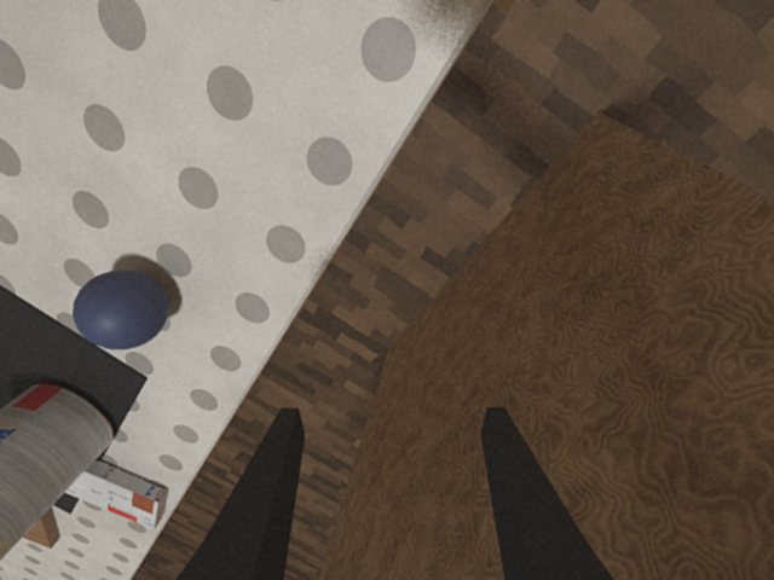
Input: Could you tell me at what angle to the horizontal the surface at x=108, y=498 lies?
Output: 0°
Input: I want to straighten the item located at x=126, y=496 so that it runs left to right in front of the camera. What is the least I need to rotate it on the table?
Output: 23°
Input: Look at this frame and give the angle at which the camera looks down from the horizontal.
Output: 57°
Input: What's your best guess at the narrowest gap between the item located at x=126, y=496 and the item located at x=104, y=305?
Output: 0.18 meters
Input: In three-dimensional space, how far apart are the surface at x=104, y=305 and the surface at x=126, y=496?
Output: 0.22 meters
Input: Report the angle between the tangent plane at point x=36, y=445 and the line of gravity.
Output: 0°
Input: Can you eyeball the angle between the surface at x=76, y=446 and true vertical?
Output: 0°
